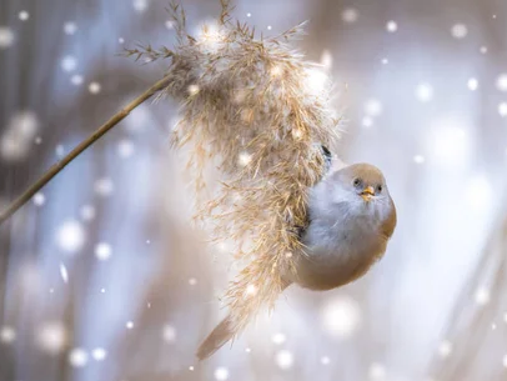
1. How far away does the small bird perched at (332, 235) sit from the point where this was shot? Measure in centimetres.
54.7 centimeters
